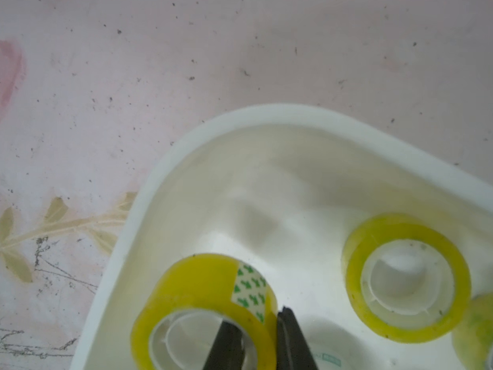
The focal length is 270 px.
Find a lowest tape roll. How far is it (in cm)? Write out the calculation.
Position in the image: (210, 289)
Endpoints: (133, 326), (275, 330)
Apparent size = sqrt((275 - 133)**2 + (330 - 326)**2) = 142 px
True size ~ 4.2 cm
Distance = focal length * true size / apparent size = 270 * 4.2 / 142 = 8.0 cm
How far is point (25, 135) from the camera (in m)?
0.18
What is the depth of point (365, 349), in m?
0.14
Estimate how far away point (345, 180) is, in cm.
13.1
